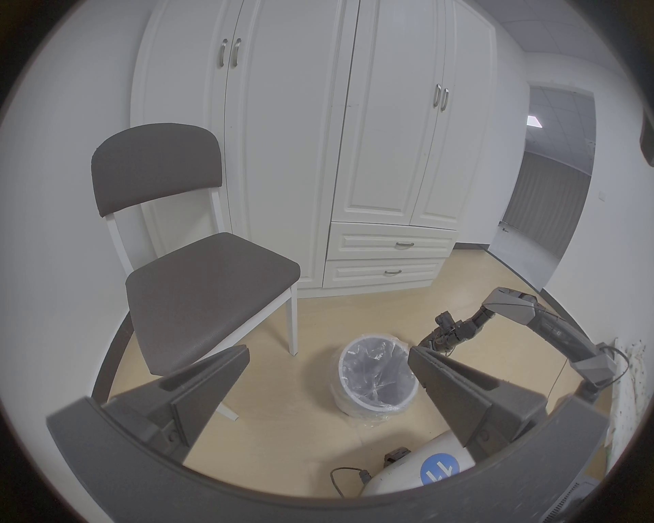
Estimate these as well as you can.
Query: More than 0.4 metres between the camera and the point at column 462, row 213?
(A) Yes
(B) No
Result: (A) Yes
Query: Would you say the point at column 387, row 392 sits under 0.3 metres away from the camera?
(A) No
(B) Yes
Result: (A) No
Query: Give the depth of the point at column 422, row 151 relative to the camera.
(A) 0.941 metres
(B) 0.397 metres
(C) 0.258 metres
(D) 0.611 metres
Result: (D) 0.611 metres
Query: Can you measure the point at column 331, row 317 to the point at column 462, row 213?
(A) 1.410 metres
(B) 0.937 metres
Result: (B) 0.937 metres
